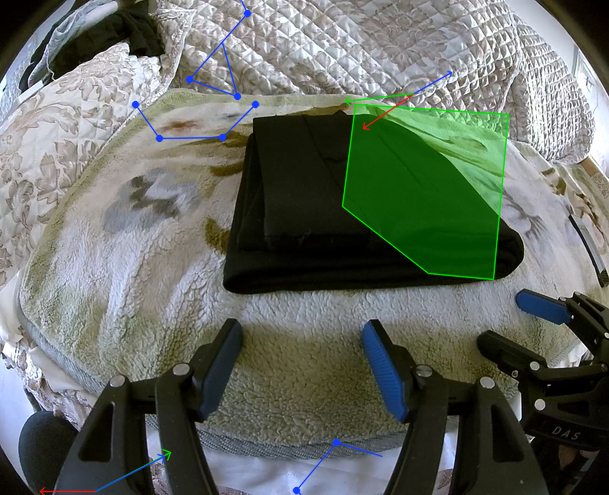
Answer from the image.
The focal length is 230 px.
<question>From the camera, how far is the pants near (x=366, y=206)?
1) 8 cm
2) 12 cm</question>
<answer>2) 12 cm</answer>
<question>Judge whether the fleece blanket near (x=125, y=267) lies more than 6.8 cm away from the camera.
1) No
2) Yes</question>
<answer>2) Yes</answer>
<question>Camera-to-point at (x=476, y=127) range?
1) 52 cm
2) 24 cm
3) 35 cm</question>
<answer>3) 35 cm</answer>
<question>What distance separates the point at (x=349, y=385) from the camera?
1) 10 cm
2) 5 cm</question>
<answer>1) 10 cm</answer>
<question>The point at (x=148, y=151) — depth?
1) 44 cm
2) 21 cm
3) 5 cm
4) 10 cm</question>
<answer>2) 21 cm</answer>
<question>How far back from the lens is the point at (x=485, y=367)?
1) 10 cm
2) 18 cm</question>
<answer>1) 10 cm</answer>
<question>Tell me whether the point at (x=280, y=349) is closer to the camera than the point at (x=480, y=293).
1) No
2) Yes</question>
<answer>2) Yes</answer>
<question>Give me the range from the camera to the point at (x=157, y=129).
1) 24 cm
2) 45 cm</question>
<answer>1) 24 cm</answer>
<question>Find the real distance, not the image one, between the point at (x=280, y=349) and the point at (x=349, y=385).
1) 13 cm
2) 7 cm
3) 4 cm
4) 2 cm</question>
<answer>3) 4 cm</answer>
